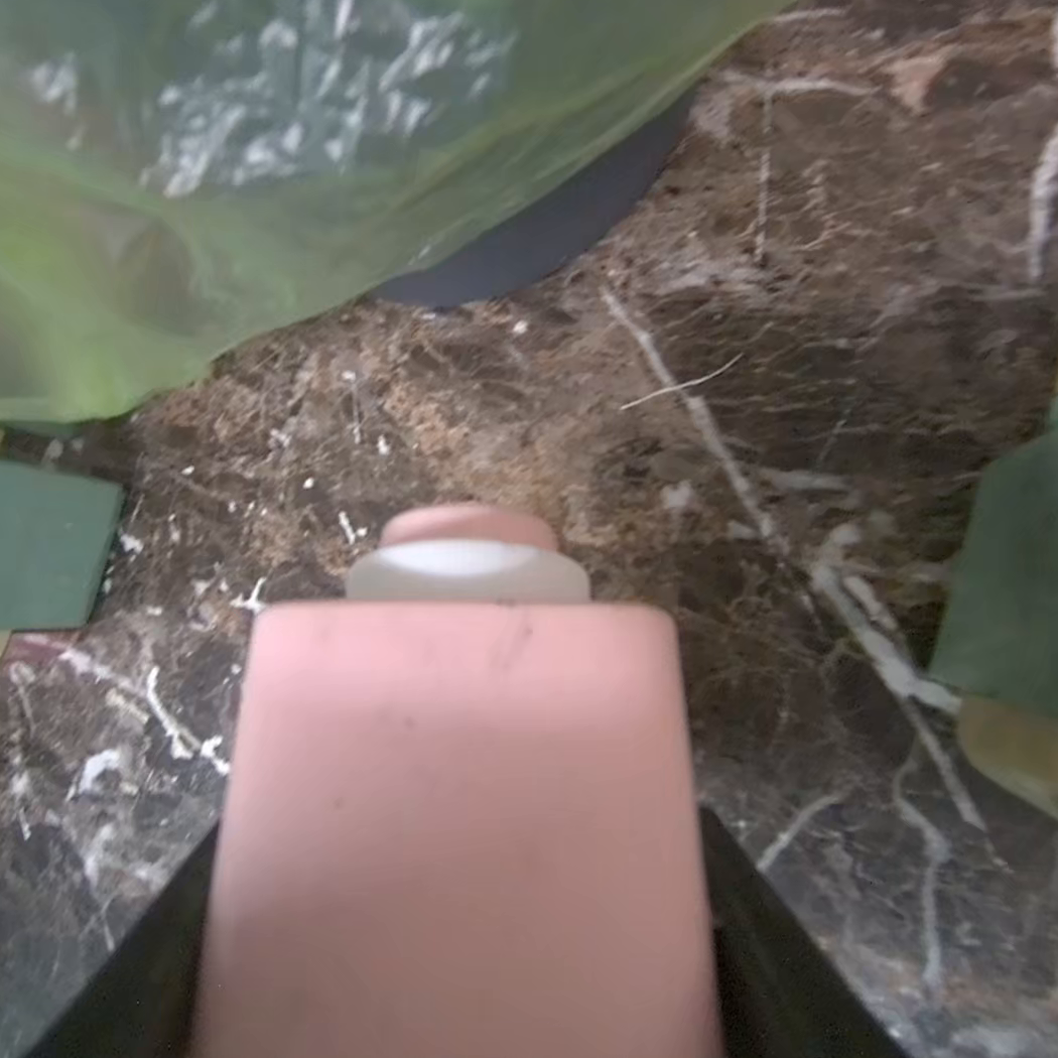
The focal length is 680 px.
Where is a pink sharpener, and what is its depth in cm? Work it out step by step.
Pixel: (466, 781)
Opposite edges: (228, 787), (693, 787)
Size in pixels = 693 − 228 = 465 px
Actual size ≈ 4.9 cm
Distance from the camera = focal length × actual size / size in pixels = 680 × 4.9 / 465 = 7.2 cm
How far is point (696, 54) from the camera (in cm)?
10.3
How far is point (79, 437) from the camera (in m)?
0.267
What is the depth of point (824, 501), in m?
0.178
